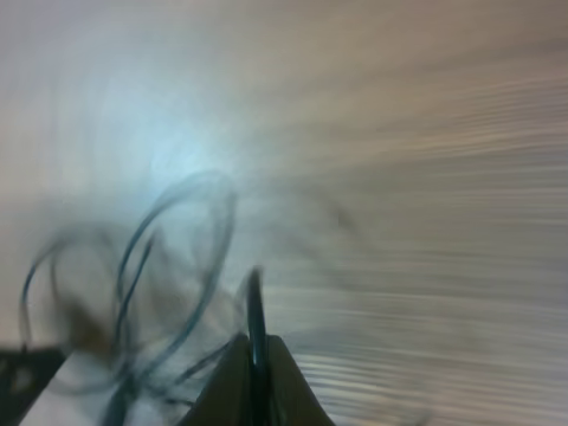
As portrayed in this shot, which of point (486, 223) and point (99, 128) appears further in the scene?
point (99, 128)

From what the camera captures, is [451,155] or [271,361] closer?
[271,361]

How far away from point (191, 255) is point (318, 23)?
7.20 inches

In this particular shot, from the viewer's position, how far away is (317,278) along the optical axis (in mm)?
254

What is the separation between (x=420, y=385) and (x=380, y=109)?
0.551 ft

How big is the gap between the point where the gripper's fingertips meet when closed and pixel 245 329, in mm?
188

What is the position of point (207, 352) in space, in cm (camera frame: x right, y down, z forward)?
(-5.8, 10.5, 28.8)

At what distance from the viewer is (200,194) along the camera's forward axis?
0.920 feet

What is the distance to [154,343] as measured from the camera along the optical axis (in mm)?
305

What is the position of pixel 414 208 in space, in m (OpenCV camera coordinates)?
(0.076, -0.002, 0.231)

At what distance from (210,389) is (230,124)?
0.225 meters

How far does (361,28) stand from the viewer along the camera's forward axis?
0.767 ft

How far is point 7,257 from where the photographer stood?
362 mm

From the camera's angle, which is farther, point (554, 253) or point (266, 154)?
point (266, 154)

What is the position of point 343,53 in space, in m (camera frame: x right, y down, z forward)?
(0.037, -0.098, 0.239)

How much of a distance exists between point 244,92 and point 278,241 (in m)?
0.105

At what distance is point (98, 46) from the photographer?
0.304 meters

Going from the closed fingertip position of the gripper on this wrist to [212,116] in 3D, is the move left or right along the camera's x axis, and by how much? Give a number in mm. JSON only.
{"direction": "left", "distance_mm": 45}

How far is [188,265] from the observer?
0.289m

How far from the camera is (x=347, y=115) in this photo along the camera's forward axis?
240mm

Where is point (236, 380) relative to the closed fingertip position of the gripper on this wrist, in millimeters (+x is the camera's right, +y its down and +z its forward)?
(-2, -5, -27)

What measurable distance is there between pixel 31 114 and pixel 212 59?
195 millimetres

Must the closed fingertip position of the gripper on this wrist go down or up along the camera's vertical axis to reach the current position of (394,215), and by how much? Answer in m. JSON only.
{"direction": "up", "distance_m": 0.033}

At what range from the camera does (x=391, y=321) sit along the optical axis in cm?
24.0

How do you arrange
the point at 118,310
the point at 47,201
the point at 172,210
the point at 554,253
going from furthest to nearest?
the point at 47,201 > the point at 118,310 > the point at 172,210 > the point at 554,253

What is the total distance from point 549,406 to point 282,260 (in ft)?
0.550

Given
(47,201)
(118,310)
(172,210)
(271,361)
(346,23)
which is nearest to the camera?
(271,361)
